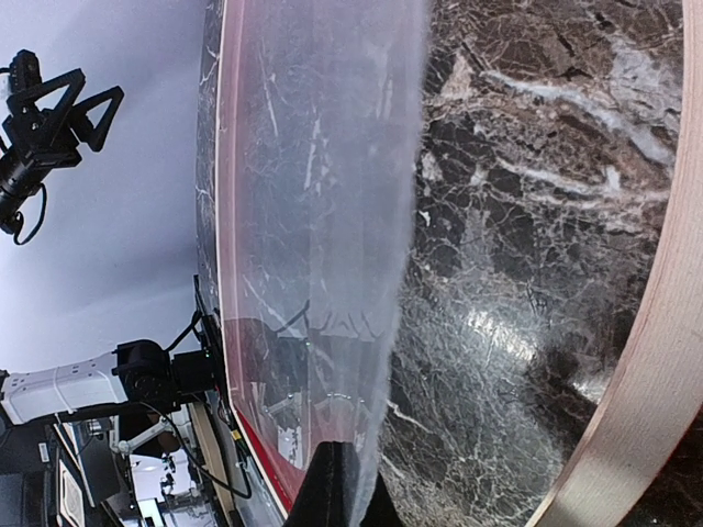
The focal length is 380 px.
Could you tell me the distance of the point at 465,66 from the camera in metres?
0.094

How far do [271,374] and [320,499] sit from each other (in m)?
0.239

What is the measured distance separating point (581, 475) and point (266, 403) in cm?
29.5

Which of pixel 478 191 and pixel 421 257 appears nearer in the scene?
pixel 478 191

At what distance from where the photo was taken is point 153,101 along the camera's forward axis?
1.681 feet

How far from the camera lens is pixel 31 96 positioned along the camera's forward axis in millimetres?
237

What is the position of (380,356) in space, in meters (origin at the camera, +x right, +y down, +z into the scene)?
(0.016, 0.038, 0.152)

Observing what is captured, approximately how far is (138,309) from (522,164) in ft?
2.354

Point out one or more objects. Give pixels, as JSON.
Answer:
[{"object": "clear pane", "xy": [319, 165]}]

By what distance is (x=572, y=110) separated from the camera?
6.9 centimetres

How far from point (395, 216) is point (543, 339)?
68 mm

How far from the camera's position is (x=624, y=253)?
0.064m

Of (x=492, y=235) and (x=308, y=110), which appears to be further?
(x=308, y=110)

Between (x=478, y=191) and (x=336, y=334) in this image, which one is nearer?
(x=478, y=191)

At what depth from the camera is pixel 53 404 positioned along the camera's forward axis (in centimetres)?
39.3

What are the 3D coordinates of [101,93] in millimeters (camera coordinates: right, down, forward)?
(-272, -193, 337)

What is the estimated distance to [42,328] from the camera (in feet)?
1.817

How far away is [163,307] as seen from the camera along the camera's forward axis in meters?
0.672
